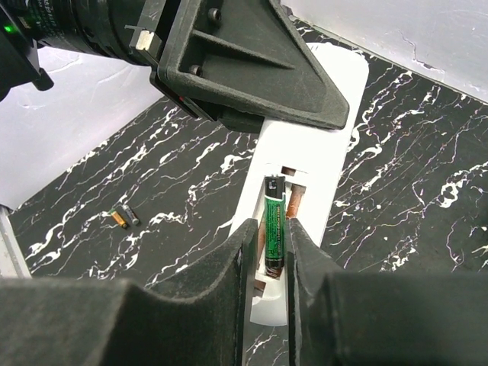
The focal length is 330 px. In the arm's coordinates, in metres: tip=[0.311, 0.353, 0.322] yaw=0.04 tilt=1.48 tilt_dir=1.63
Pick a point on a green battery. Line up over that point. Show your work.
Green battery: at (273, 182)
Going straight down, the gripper lands at: (269, 225)
Offset right in the picture ≈ 0.004 m
Offset up in the picture ≈ 0.018 m
Picture right, in the arm's axes = (cos(yaw), sin(yaw)) = (cos(0.04), sin(0.04)) = (0.999, 0.040)
Picture up, in the arm's axes = (-sin(yaw), cos(yaw)) = (-0.040, 0.999)
Move = offset right × picture right + offset up × picture up = 0.004 × (0.999, 0.040) + 0.018 × (-0.040, 0.999) = (0.003, 0.018) m
Target = tip + move = (0.311, 0.353) + (0.003, 0.018) = (0.314, 0.371) m
Length of the move = √(0.003² + 0.018²) = 0.018 m
Lined up to begin with (within 0.02 m)? 0.018 < 0.02, so yes
